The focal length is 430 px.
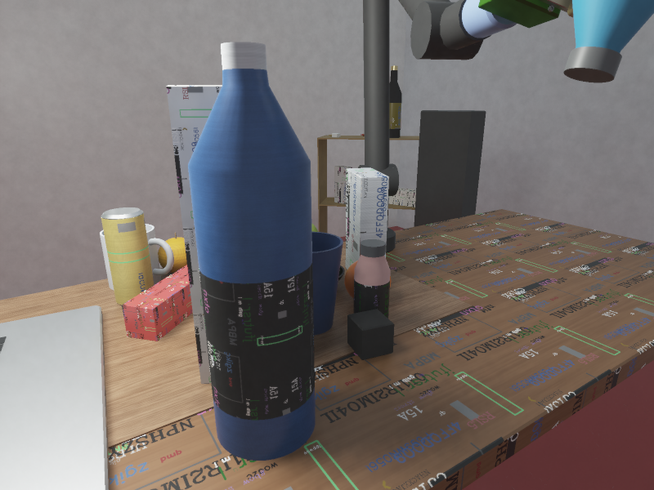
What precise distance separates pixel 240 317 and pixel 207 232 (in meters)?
0.065

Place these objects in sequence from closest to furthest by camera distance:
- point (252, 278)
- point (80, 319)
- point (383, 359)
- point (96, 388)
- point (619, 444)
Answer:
point (252, 278), point (96, 388), point (383, 359), point (80, 319), point (619, 444)

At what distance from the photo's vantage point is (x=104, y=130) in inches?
98.78

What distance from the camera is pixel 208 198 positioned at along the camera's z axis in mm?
283

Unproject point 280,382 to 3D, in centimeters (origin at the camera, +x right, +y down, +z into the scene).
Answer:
(-3.5, 10.5, 32.6)

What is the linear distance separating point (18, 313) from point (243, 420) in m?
0.443

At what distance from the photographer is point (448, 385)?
43.5 centimetres

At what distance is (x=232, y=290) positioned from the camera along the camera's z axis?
29.9 centimetres

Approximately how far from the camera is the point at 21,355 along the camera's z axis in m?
0.467

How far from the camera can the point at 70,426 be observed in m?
0.363

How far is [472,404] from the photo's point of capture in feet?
1.334

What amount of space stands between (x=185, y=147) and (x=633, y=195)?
263.2 cm

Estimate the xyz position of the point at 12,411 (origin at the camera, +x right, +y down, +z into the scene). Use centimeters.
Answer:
(-28.1, 14.9, 38.2)

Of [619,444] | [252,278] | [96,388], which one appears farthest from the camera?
[619,444]

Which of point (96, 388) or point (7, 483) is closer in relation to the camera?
point (7, 483)

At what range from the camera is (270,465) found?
34.0 centimetres

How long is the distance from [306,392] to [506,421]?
0.185 m

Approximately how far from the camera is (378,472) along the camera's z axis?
0.333 meters

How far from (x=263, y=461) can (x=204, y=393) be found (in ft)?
0.359

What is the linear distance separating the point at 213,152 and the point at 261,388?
176 millimetres

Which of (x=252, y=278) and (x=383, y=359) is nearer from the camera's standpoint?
(x=252, y=278)

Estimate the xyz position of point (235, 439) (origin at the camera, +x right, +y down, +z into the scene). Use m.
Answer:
(-0.073, 0.156, 0.343)

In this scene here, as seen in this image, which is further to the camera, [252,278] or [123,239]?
[123,239]
